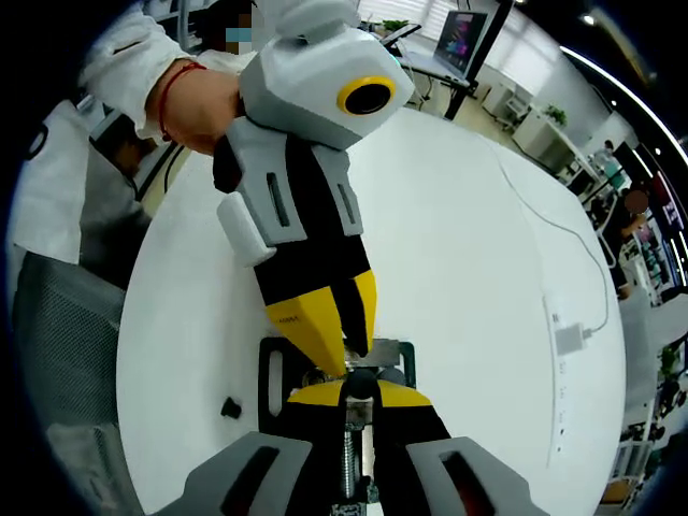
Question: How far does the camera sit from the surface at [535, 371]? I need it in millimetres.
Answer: It's about 219 millimetres away.

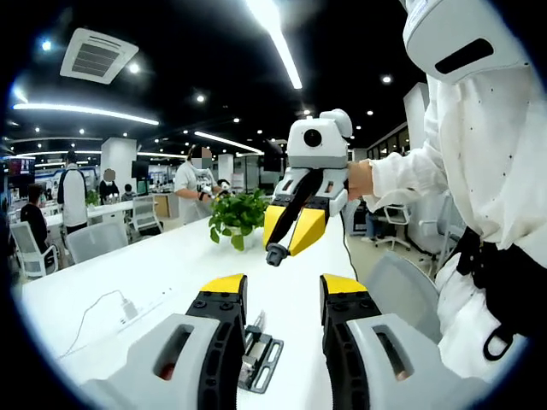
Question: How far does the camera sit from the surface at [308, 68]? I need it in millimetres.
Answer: It's about 2427 millimetres away.

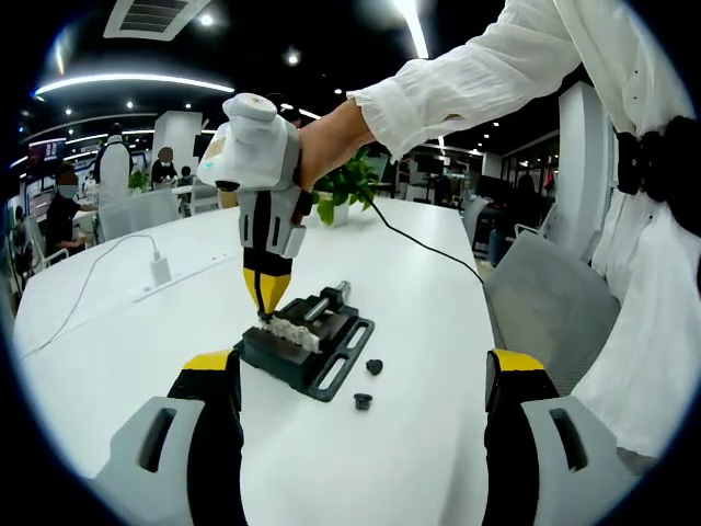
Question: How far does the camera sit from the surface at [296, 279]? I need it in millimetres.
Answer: It's about 443 millimetres away.

